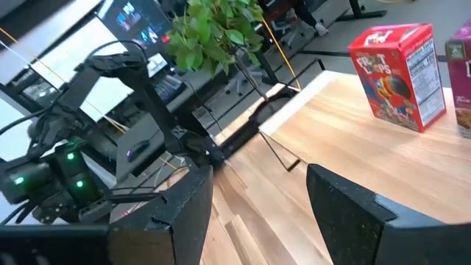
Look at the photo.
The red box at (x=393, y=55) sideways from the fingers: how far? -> 0.149 meters right
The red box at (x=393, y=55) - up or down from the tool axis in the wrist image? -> Up
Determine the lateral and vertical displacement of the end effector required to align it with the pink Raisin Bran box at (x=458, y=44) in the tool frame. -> 0.172 meters right / 0.055 meters up
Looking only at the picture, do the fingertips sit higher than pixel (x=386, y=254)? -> Yes
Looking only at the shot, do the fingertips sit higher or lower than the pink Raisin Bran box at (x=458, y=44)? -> Lower
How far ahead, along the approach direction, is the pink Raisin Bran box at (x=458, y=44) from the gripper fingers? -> ~0.116 meters
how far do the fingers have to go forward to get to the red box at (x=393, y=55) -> ~0.164 meters
